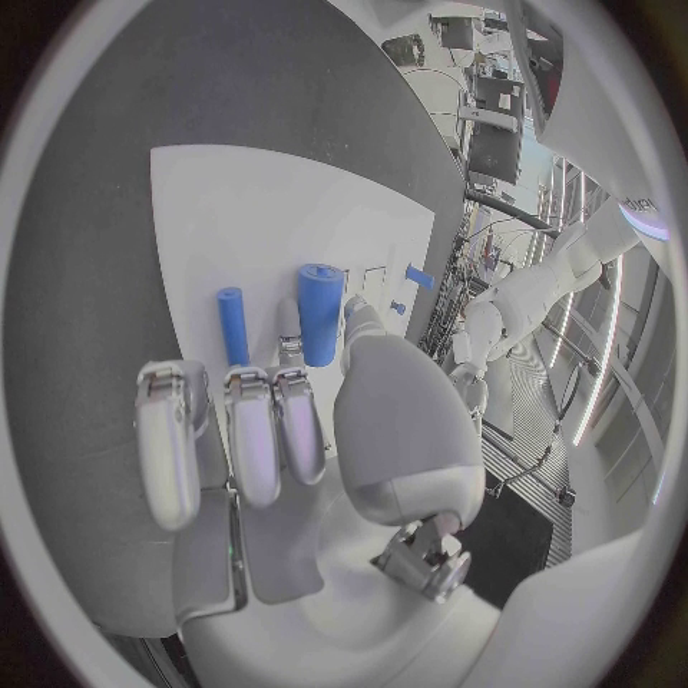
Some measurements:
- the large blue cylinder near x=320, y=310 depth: 13 cm.
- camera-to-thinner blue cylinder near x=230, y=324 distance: 10 cm.
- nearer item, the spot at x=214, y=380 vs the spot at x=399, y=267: The spot at x=214, y=380.
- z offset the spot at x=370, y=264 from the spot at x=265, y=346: 6 cm.
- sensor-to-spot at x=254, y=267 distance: 11 cm.
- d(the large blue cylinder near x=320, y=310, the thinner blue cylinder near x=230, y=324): 6 cm.
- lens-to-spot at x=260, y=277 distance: 12 cm.
